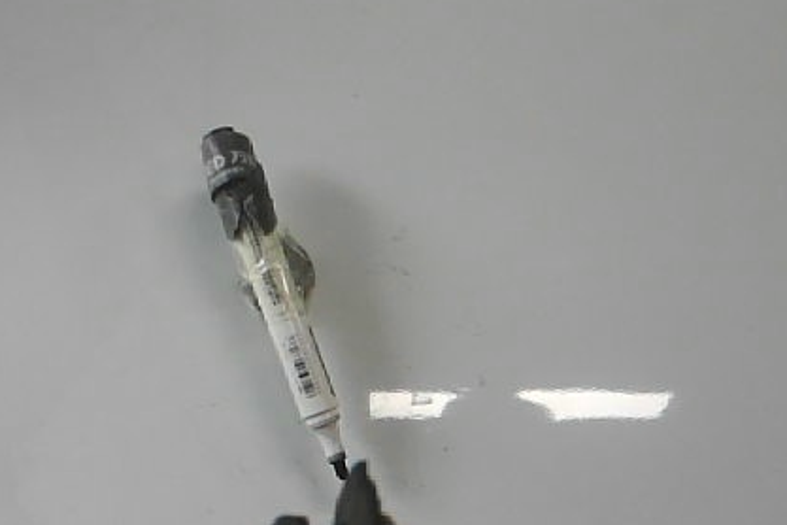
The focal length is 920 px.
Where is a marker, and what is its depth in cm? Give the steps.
Pixel: (274, 265)
Edge pixels: (218, 128), (339, 423)
Size in the image = sqrt((339 - 218)^2 + (423 - 128)^2) = 319 px
Real size: about 11.8 cm
Distance = focal length * real size / size in the image = 920 * 11.8 / 319 = 34.0 cm
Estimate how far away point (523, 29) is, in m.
0.380
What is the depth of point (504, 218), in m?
0.370
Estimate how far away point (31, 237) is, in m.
0.367
